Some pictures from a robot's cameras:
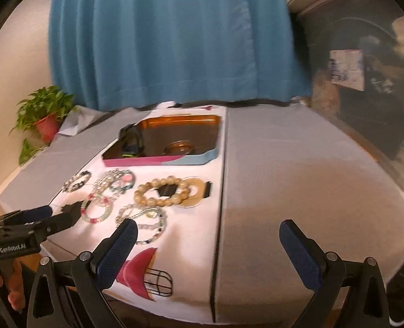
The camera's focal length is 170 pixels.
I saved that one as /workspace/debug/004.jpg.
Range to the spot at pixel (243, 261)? It's roughly 134 millimeters from the lens.
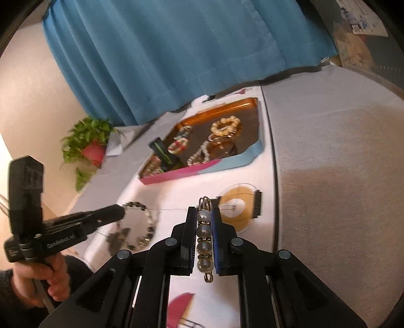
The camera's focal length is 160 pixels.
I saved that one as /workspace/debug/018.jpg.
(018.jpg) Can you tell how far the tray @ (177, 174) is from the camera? About 248 millimeters.
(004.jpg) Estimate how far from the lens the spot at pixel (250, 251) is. I'd estimate 142 millimeters.
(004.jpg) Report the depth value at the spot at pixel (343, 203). Roughly 167 millimeters from the viewpoint.
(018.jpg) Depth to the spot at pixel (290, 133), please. 201 millimeters.
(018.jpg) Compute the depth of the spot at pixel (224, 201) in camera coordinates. That's 173 millimeters.
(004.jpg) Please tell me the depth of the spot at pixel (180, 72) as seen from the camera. Roughly 573 millimeters.
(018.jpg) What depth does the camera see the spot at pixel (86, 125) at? Around 616 millimeters.
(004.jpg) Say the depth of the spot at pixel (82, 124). It's roughly 636 millimeters from the lens.
